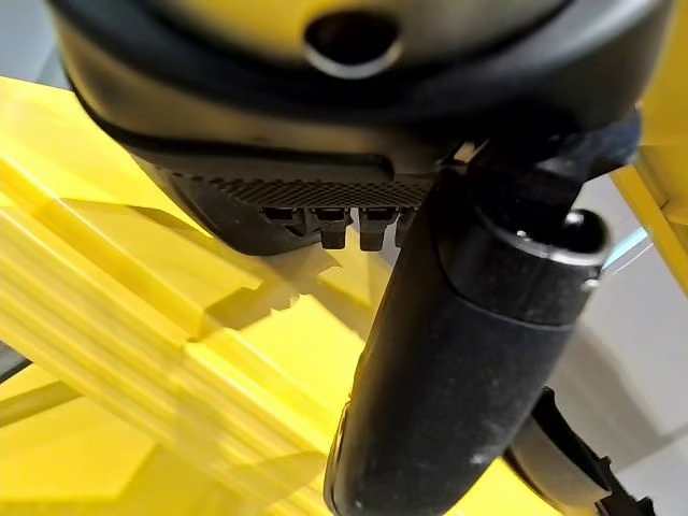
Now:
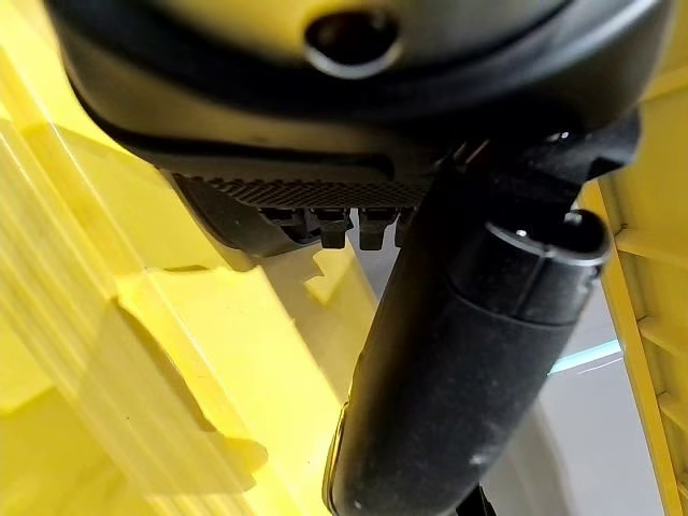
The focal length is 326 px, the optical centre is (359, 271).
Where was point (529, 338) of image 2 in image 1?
on the gripper
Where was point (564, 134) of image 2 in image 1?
on the gripper
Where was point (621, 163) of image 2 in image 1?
on the gripper
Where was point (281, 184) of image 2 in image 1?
on the gripper
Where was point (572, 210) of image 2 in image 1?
on the gripper
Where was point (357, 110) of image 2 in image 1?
on the gripper
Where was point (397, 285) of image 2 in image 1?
on the gripper
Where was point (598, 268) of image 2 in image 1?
on the gripper
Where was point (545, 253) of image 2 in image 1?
on the gripper
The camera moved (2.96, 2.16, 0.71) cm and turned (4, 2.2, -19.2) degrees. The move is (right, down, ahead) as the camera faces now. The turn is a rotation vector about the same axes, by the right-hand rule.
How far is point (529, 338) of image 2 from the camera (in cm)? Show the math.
Match in image 1: it moves with the camera, so can't triangulate
Depth ≈ 5.8 cm
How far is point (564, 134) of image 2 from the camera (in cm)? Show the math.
Match in image 1: it moves with the camera, so can't triangulate
Depth ≈ 5.5 cm
